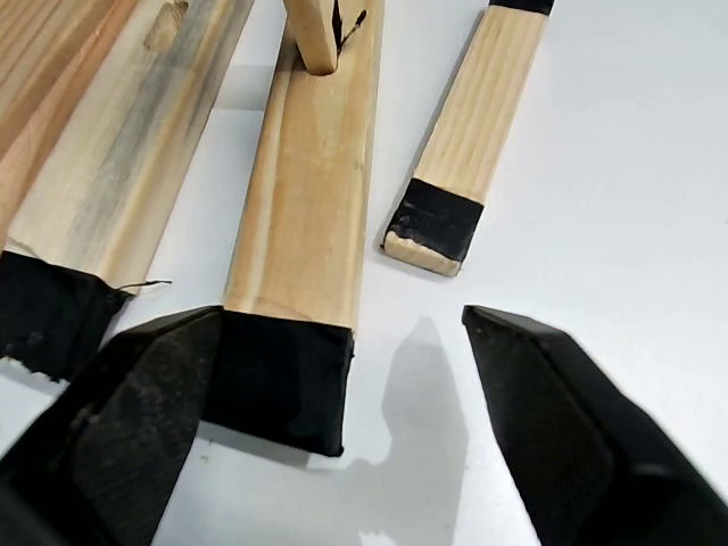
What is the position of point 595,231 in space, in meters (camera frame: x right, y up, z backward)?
(0.086, 0.022, -0.126)

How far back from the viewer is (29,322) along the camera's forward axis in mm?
104

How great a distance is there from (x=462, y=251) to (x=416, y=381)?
45 mm

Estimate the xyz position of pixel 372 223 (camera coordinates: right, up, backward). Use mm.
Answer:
(5, 26, -132)

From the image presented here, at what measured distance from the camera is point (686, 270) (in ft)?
0.394

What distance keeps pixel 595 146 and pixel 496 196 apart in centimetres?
4.5

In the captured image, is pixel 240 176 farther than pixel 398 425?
Yes

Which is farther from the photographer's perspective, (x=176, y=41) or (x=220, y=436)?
(x=176, y=41)

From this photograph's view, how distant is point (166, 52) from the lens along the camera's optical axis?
0.461ft

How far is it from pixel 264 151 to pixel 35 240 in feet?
0.261

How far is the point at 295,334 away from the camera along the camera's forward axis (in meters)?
0.098

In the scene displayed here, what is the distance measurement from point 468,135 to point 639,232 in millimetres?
71

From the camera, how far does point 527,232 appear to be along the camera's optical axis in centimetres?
12.7

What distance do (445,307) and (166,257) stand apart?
10.4cm

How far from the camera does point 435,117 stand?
0.145 metres

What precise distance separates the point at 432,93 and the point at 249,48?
0.301ft

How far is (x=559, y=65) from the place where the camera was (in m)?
0.148

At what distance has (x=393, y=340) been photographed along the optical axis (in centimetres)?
11.6

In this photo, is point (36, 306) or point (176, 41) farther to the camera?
point (176, 41)

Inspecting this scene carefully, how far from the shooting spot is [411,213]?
4.73 inches

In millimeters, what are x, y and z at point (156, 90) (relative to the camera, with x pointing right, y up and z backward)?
(-78, 79, -134)
